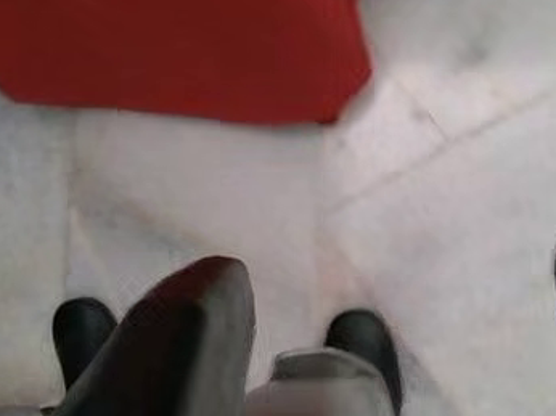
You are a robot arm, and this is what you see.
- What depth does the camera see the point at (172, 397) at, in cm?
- ~6.3 centimetres
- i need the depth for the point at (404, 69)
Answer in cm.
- ~63.5 centimetres
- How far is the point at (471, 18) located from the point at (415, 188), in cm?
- ~17.4 centimetres
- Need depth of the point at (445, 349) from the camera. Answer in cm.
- ~60.2 centimetres
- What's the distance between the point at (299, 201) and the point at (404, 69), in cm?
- ~16.3 centimetres
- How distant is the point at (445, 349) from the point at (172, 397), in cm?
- ~57.6 centimetres
